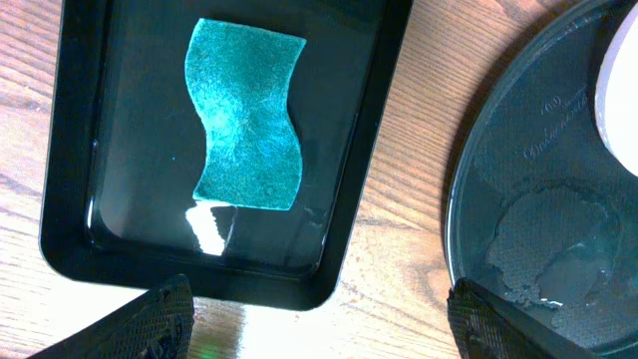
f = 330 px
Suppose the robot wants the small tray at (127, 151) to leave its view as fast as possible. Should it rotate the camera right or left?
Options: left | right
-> right
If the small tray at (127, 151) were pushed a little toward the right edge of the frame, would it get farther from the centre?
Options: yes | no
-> no
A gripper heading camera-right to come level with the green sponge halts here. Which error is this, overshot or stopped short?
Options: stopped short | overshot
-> overshot
